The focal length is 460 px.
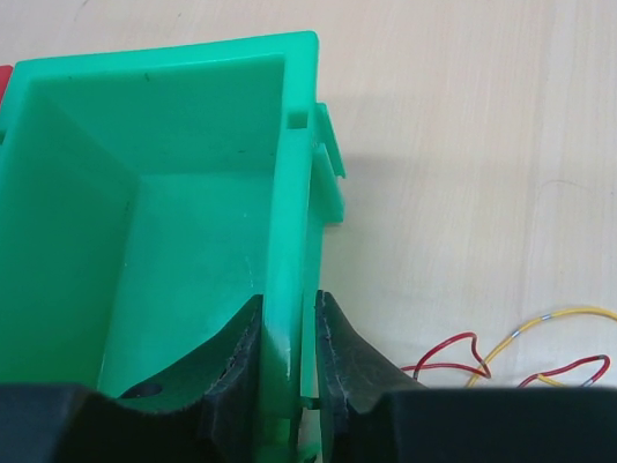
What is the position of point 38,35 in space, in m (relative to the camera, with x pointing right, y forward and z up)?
(-0.182, 0.309, 0.132)

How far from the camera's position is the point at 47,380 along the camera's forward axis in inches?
6.71

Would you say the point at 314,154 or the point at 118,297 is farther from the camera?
the point at 118,297

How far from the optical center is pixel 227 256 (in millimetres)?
206

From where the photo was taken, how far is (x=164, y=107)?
18.0 cm

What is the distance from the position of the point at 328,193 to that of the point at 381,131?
0.064 meters

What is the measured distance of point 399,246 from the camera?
20.0 cm

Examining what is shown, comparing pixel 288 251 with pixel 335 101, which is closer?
pixel 288 251

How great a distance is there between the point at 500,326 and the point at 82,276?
172mm

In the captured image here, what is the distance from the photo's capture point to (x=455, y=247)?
0.637ft

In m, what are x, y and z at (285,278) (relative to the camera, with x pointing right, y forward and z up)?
(-0.006, 0.121, -0.013)

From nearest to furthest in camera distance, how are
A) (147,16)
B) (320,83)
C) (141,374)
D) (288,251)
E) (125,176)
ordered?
1. (288,251)
2. (141,374)
3. (125,176)
4. (320,83)
5. (147,16)

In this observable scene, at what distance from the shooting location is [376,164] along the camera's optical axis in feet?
0.711

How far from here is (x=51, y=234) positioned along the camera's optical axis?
17.4 centimetres

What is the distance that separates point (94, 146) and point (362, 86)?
13.1 centimetres

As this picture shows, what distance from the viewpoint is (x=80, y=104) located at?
179 millimetres

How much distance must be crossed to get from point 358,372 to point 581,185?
0.519ft

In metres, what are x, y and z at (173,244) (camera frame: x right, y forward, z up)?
(-0.063, 0.213, -0.006)

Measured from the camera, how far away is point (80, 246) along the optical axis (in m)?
0.190

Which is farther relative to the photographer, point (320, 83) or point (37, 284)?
point (320, 83)

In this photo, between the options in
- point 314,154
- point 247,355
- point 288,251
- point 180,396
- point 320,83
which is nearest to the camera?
point 180,396

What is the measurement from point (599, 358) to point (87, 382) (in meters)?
0.204

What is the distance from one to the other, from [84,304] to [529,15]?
0.248m
